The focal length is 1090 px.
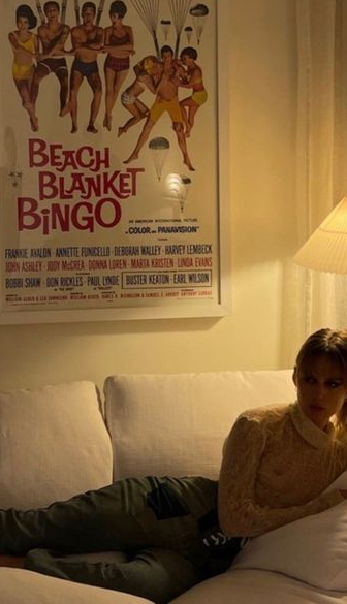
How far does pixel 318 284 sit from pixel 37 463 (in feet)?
3.50

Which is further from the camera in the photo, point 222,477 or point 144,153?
point 144,153

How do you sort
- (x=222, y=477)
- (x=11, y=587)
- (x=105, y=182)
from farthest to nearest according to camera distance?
1. (x=105, y=182)
2. (x=222, y=477)
3. (x=11, y=587)

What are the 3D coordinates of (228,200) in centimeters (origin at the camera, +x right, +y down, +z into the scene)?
(17, -32, 340)

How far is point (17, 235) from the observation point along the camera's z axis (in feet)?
10.7

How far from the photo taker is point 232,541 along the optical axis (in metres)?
2.81

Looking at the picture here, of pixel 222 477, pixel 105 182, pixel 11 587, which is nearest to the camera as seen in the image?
pixel 11 587

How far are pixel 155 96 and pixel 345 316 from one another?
0.90 m

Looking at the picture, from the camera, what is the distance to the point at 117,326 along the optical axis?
3383 mm

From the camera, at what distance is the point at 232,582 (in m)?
2.65

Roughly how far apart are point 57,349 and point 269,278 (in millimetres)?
707

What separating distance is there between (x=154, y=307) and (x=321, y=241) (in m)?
0.60

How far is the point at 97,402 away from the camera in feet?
10.3

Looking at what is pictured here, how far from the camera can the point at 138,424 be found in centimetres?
302

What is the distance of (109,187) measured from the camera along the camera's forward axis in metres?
3.31

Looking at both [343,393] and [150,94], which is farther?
[150,94]

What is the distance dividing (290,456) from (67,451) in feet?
1.94

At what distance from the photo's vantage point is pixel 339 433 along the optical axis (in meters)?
2.90

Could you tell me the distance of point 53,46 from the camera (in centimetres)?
324

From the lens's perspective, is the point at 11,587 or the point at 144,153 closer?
the point at 11,587

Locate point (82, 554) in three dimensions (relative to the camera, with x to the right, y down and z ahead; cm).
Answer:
(-23, 62, 274)

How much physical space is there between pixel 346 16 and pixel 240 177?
60cm

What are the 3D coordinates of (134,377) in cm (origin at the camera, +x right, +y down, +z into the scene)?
(-11, 21, 314)
